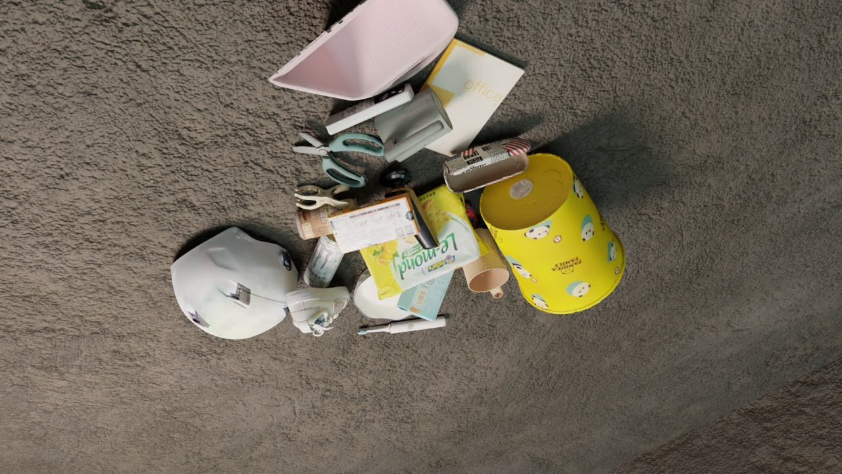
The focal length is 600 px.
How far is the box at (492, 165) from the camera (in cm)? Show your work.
Edge pixels: (443, 177), (530, 148)
True span parallel to the image plane ≈ 16.5 cm
Span in the image = √((530 − 443)² + (177 − 148)²) = 92 px
Distance = focal length × true span ÷ span in the image = 600 × 16.5 ÷ 92 = 107.6 cm
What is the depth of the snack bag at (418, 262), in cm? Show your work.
Edge pixels: (366, 266), (468, 218)
True span parallel to the image plane ≈ 22.0 cm
Span in the image = √((468 − 366)² + (266 − 218)²) = 113 px
Distance = focal length × true span ÷ span in the image = 600 × 22.0 ÷ 113 = 116.8 cm
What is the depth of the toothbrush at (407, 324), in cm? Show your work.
Edge pixels: (357, 333), (446, 321)
True span parallel to the image plane ≈ 22.2 cm
Span in the image = √((446 − 357)² + (333 − 321)²) = 90 px
Distance = focal length × true span ÷ span in the image = 600 × 22.2 ÷ 90 = 148.0 cm
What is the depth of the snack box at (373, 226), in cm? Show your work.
Edge pixels: (333, 235), (413, 212)
True span parallel to the image plane ≈ 14.9 cm
Span in the image = √((413 − 333)² + (235 − 212)²) = 83 px
Distance = focal length × true span ÷ span in the image = 600 × 14.9 ÷ 83 = 107.7 cm
